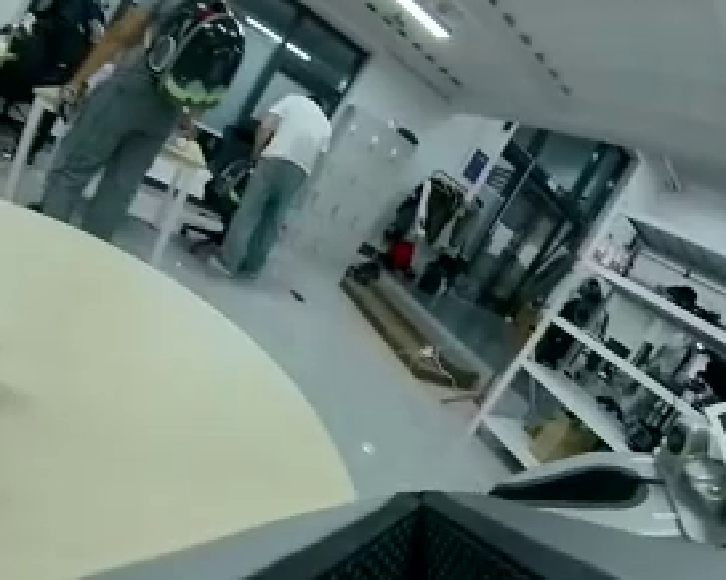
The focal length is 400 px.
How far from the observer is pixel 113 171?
5.492 feet

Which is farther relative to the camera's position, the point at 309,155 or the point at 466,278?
the point at 466,278

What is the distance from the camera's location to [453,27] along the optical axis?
3407 millimetres

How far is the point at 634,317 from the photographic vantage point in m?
2.468

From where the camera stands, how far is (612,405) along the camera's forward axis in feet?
8.222

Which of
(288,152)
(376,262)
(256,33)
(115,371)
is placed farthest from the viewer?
(376,262)

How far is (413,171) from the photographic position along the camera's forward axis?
5.195 m

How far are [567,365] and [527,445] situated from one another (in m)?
0.706

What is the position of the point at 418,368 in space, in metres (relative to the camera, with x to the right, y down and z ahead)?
(0.443, 0.632, 3.147)

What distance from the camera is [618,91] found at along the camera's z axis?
267.3cm

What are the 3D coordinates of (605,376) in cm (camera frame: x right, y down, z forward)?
(184.6, 66.8, 270.2)

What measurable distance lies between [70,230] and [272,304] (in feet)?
7.506

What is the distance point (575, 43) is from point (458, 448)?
303.4cm

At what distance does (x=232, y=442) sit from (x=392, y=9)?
178.50 inches

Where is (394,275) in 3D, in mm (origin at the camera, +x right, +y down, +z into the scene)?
(432, -202, 5421)

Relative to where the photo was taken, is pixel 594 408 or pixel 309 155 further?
pixel 309 155

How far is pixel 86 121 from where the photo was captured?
4.687 feet

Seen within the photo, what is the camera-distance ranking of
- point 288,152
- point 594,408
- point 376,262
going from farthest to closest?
point 376,262, point 288,152, point 594,408

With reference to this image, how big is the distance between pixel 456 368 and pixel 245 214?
2.077m

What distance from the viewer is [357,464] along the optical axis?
1.756 meters

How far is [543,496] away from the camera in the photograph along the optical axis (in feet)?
0.721

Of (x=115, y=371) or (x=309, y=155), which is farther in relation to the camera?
(x=309, y=155)

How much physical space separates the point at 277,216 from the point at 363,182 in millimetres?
1841
